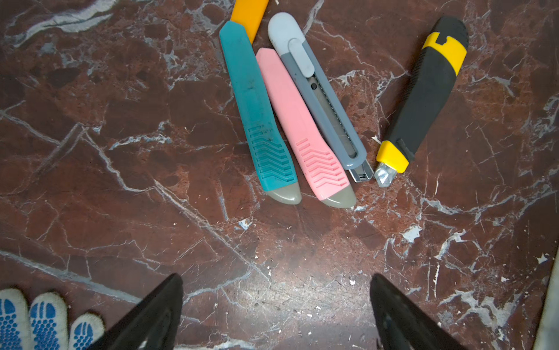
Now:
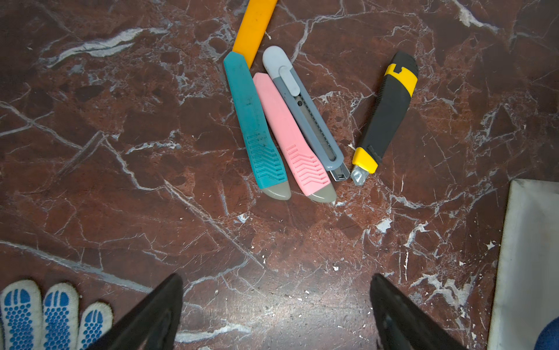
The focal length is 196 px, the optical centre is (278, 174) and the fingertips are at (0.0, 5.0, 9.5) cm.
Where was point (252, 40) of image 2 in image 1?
[255, 6]
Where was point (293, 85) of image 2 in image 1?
[306, 62]
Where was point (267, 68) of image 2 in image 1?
[274, 42]
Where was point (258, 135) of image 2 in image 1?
[261, 127]
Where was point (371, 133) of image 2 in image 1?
[402, 123]
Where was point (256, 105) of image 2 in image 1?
[259, 89]
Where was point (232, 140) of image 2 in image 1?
[232, 133]
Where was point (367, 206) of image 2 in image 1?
[393, 211]
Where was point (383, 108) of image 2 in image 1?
[419, 90]
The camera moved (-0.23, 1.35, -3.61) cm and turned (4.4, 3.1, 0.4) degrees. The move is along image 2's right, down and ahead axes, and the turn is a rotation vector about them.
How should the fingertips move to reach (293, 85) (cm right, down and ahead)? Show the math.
In image 1: (306, 62)
Lens distortion: small
Corrected for the turn = (306, 62) rotated by (-4.4, -3.1, -0.4) degrees = (294, 82)
Shift in y = 82 - 85 = -3 px, too small to triangulate
Depth by eye ~ 21.8 cm
Right of the camera ~ 1.7 cm
Down from the camera ~ -9.3 cm
Offset = (right, down, depth) - fingertips = (1.7, -9.3, 21.8) - (0.0, 5.0, 9.5) = (1.7, -14.3, 12.3) cm
Would closing now pinch that exact spot? no
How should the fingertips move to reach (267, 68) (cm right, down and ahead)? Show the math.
In image 1: (274, 42)
Lens distortion: small
Corrected for the turn = (274, 42) rotated by (-4.4, -3.1, -0.4) degrees = (263, 63)
Shift in y = 63 - 68 = -5 px, too small to triangulate
Depth by eye ~ 22.2 cm
Right of the camera ~ -1.2 cm
Down from the camera ~ -11.1 cm
Offset = (right, down, depth) - fingertips = (-1.2, -11.1, 22.2) - (0.0, 5.0, 9.5) = (-1.2, -16.1, 12.7) cm
Would closing now pinch that exact spot? no
